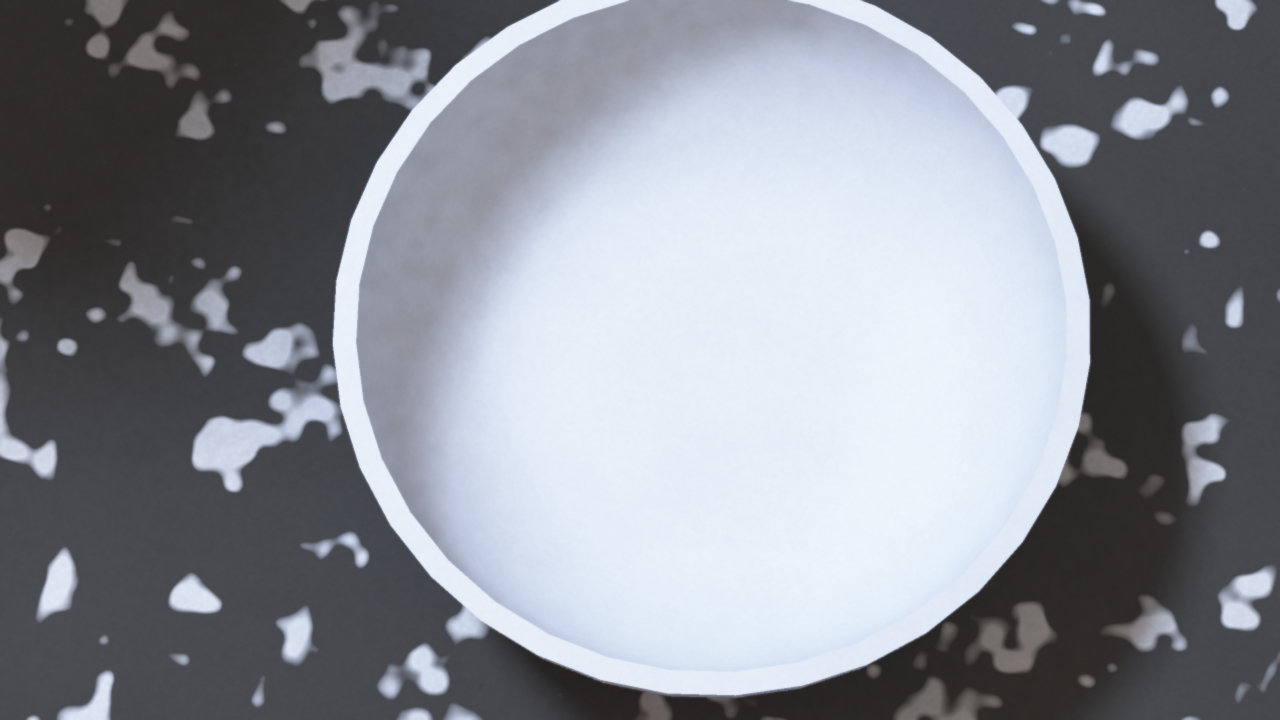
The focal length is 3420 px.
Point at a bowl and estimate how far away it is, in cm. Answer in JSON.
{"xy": [711, 338], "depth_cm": 47.2}
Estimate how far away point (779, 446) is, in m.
0.47
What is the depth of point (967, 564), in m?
0.44
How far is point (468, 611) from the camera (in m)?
0.47
